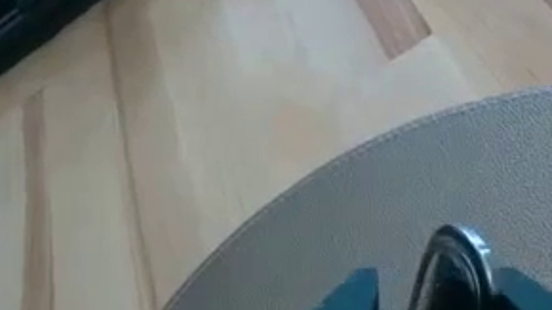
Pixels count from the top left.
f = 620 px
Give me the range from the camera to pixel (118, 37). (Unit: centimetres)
40.7 centimetres
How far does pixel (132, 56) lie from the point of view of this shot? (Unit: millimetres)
389 millimetres
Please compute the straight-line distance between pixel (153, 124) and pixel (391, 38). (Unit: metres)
0.136 metres
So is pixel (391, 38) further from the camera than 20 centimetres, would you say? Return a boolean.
True
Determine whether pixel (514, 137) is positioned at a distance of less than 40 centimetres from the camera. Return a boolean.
True
